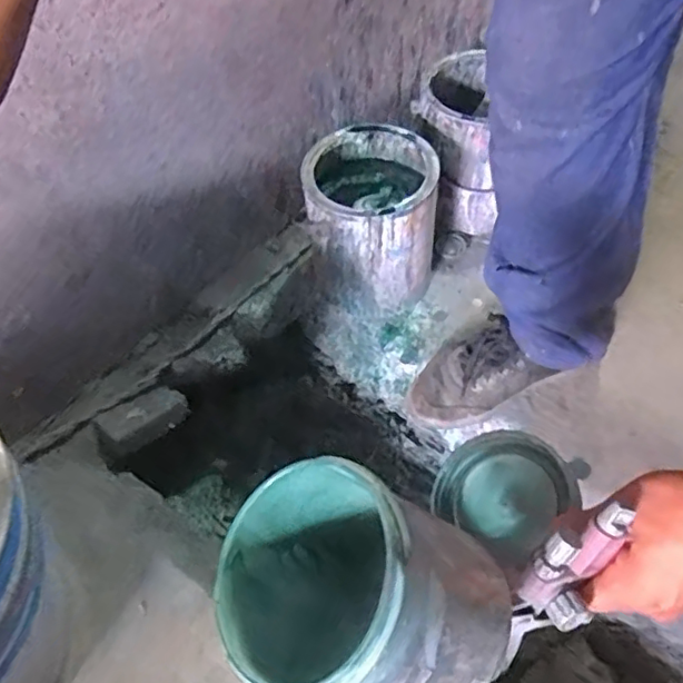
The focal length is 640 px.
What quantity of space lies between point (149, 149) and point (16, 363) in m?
0.288

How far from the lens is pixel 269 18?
0.743m

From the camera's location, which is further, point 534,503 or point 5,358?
point 5,358

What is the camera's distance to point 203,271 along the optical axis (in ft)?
2.931

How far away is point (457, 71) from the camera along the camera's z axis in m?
0.936

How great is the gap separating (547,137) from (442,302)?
38.9cm

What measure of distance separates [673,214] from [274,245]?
0.617 meters

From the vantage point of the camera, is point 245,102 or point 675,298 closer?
point 245,102

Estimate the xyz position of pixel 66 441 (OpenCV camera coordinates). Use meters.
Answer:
(-0.357, 0.129, 0.833)

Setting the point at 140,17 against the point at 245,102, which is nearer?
the point at 140,17

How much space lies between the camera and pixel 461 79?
940 mm

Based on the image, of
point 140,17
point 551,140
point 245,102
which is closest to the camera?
point 551,140

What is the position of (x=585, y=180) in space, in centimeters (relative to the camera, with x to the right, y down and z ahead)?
(21.8, -14.4, 57.3)

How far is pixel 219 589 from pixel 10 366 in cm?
56.5

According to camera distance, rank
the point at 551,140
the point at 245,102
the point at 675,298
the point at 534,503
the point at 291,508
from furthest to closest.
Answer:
the point at 675,298 → the point at 245,102 → the point at 551,140 → the point at 534,503 → the point at 291,508

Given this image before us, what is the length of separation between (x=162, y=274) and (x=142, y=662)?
453 millimetres

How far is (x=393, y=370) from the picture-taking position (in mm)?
930

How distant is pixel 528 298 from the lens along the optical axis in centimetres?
70.7

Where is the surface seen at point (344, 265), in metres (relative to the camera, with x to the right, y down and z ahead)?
(0.004, -0.096, 0.808)

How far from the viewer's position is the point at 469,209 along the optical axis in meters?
0.939

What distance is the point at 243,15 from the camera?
710 millimetres

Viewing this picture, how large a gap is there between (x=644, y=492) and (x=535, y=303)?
0.373 meters

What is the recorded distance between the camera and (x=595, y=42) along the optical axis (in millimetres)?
472
